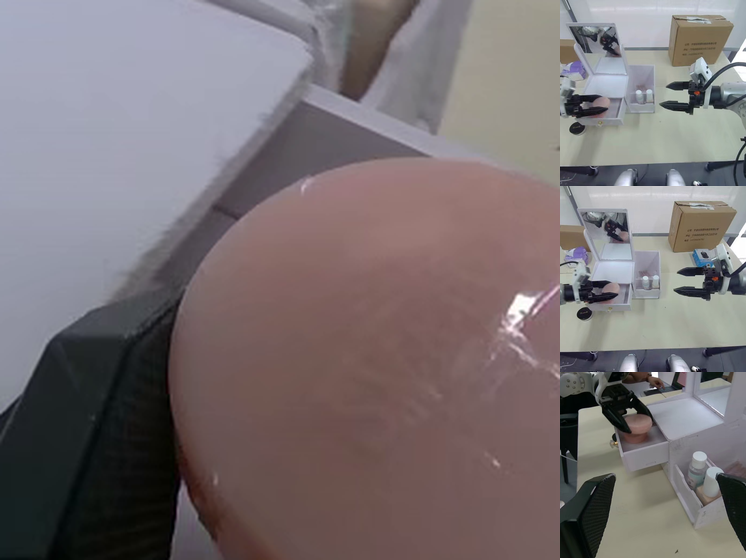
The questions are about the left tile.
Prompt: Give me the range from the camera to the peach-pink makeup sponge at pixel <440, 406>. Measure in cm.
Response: 8.0

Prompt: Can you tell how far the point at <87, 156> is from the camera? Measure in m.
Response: 0.130

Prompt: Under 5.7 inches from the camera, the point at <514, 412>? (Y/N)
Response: Y

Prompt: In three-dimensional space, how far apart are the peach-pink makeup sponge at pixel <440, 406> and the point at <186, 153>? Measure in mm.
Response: 68

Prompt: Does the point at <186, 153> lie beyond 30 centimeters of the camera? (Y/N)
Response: N

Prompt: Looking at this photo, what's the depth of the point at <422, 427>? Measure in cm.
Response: 7.9

